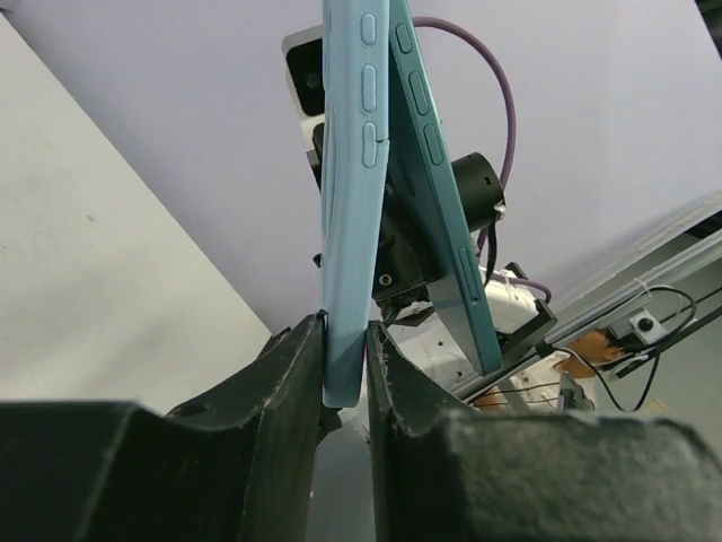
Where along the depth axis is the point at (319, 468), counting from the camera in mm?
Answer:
approximately 723 millimetres
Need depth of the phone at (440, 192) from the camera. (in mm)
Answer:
approximately 159 millimetres
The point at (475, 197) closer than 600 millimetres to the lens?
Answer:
yes
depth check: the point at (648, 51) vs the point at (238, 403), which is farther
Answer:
the point at (648, 51)
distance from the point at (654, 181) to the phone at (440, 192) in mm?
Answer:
approximately 853 millimetres
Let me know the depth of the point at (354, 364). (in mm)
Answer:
approximately 141 millimetres
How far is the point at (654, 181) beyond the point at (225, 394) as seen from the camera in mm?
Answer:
approximately 735 millimetres
